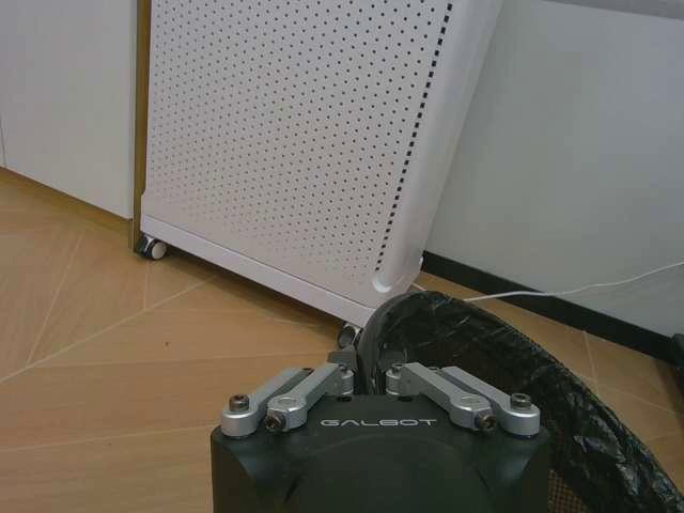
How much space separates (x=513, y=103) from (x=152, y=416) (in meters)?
0.97

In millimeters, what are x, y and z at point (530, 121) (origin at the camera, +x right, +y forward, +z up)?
(434, 983, 332)

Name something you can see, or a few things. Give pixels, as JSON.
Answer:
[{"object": "trash bin", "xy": [535, 364]}]

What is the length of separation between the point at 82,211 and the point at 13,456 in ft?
2.27

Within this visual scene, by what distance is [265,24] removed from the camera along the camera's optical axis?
2.135 ft

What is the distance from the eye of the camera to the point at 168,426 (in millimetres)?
537

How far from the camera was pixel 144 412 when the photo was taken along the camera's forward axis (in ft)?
1.80

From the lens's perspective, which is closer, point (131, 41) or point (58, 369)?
point (58, 369)

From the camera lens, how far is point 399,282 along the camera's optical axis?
2.567 ft

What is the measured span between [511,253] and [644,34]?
1.750 feet

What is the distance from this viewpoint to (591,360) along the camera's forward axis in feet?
3.08

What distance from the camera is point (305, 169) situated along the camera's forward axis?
2.285 ft

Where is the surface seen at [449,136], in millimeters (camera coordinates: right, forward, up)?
(180, 730, 220)

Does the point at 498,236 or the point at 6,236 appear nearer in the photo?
the point at 6,236

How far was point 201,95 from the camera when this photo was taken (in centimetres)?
73.8

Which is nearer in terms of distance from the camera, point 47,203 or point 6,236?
point 6,236

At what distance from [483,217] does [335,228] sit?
54.2 cm

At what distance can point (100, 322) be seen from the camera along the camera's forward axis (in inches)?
27.20
